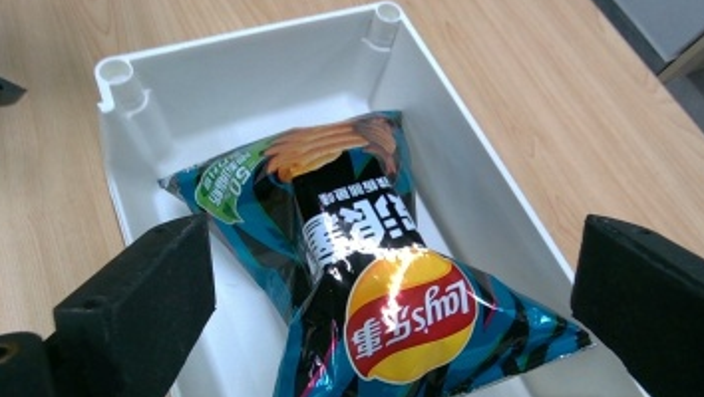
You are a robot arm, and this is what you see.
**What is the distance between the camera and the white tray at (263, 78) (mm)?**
294

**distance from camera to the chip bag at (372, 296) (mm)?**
170

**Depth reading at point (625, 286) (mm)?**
81

